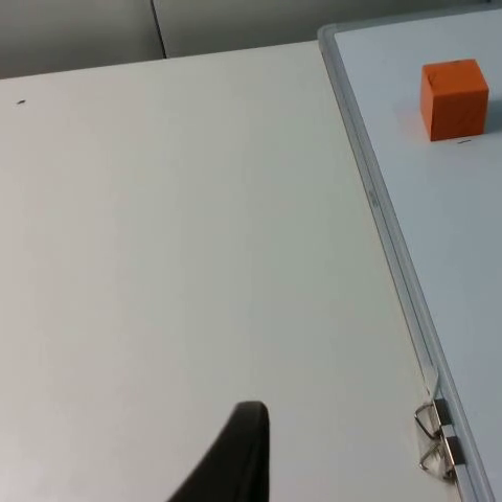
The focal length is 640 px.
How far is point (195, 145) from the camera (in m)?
0.641
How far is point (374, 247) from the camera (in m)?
0.531
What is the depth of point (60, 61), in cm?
80.1
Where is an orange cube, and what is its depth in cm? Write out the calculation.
Pixel: (455, 89)
Opposite edges: (449, 62), (459, 136)
Span in the image = √((459 - 449)² + (136 - 62)²) = 75 px
True span ≈ 6.7 cm
Depth = focal length × true span / span in the image = 640 × 6.7 / 75 = 57.2 cm
